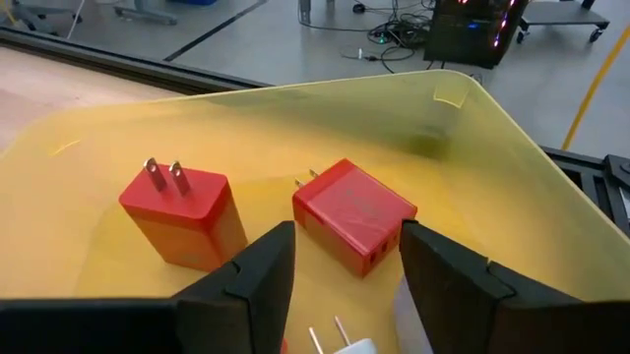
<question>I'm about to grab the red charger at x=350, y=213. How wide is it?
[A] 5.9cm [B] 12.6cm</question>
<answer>A</answer>
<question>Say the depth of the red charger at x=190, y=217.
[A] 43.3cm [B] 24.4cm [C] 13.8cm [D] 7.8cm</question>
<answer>C</answer>
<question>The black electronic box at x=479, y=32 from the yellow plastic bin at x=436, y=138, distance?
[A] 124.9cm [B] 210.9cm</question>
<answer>B</answer>
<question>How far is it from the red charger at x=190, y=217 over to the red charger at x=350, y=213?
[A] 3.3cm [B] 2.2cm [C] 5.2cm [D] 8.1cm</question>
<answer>D</answer>
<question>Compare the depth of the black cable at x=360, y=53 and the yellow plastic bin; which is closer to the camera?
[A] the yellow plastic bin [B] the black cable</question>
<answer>A</answer>
